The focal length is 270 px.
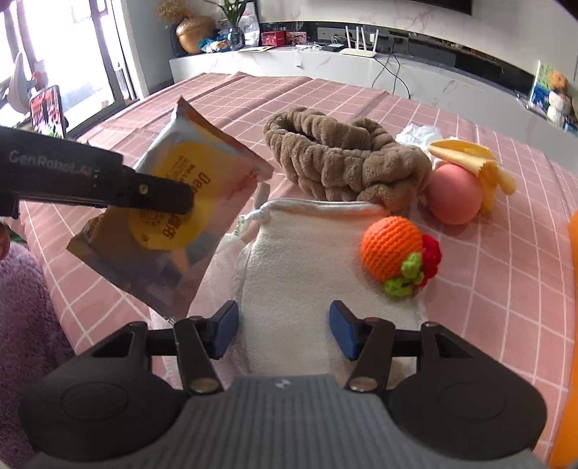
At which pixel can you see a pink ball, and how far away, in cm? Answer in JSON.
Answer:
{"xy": [455, 196], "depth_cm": 19.4}

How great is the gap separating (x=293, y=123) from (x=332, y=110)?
0.190 meters

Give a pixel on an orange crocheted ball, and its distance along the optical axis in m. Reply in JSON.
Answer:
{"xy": [391, 247], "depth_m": 0.162}

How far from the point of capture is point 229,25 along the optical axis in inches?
65.11

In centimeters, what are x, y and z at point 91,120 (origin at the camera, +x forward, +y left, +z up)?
(201.5, 194.4, 127.3)

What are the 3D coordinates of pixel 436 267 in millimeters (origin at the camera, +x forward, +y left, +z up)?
(159, -99, -14)

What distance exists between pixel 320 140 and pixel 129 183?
16.7 cm

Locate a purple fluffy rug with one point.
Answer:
[21, 310]

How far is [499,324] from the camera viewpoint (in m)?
0.149

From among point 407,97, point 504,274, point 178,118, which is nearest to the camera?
point 178,118

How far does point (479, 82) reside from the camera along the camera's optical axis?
3.328 ft

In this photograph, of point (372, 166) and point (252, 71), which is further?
point (252, 71)

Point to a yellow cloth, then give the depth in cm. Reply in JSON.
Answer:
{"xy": [469, 154], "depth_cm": 18.4}

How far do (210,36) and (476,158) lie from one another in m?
2.538

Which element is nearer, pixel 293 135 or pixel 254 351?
pixel 254 351

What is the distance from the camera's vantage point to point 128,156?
376 millimetres

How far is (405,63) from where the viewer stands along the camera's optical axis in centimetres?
112.7

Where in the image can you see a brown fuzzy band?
(343, 158)

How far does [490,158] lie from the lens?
0.192 metres

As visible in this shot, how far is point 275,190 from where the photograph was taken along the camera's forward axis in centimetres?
25.8

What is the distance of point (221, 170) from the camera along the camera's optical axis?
0.501 feet

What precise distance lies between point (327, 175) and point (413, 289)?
0.350ft

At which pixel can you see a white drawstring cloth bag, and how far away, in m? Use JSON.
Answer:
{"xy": [310, 260], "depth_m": 0.189}
